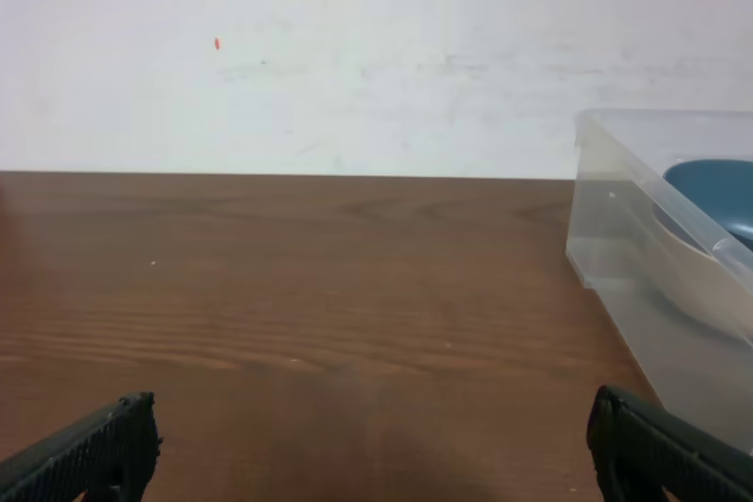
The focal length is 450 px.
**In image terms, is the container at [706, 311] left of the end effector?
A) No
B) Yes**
A) No

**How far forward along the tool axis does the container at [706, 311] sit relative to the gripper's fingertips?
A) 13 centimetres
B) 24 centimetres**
A) 13 centimetres

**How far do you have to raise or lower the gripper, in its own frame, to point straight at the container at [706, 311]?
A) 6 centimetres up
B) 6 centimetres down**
B) 6 centimetres down

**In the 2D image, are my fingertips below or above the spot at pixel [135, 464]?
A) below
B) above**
B) above

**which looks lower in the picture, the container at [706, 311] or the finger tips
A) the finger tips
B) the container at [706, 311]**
A) the finger tips

